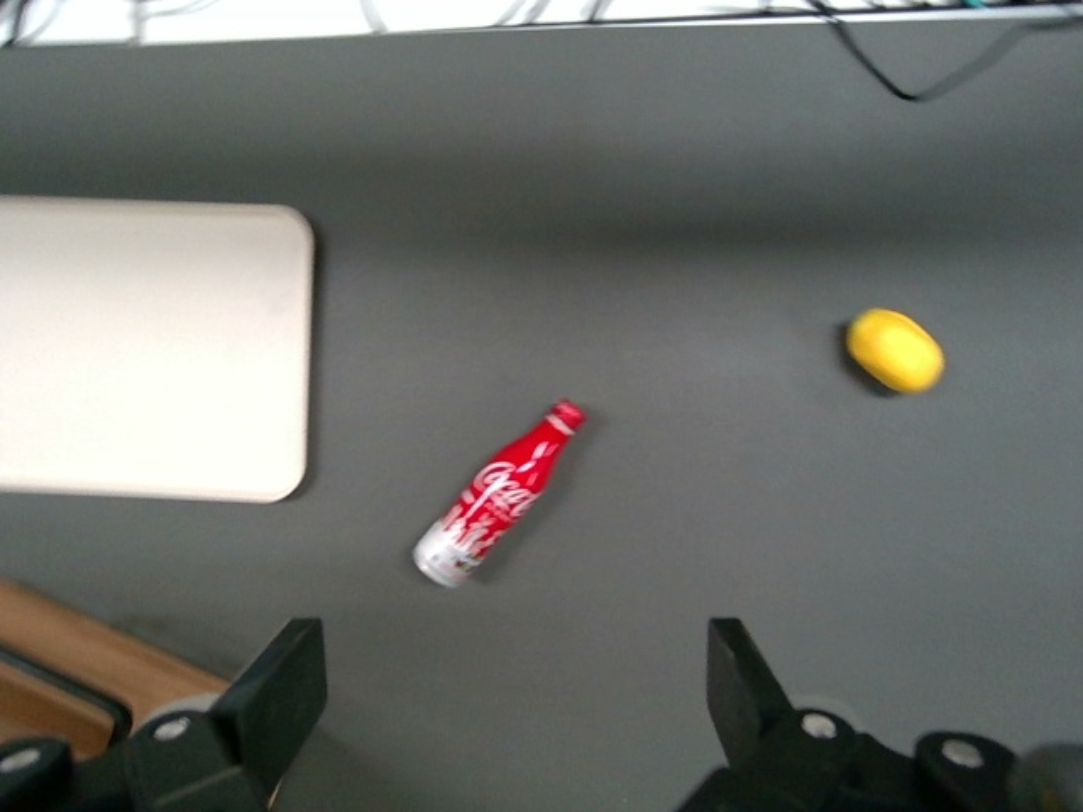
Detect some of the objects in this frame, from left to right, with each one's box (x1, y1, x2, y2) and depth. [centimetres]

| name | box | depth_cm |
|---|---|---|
| white tray | [0, 198, 313, 502] | 60.6 |
| red coca-cola bottle | [413, 401, 585, 587] | 54.9 |
| yellow lemon | [846, 308, 944, 394] | 53.5 |

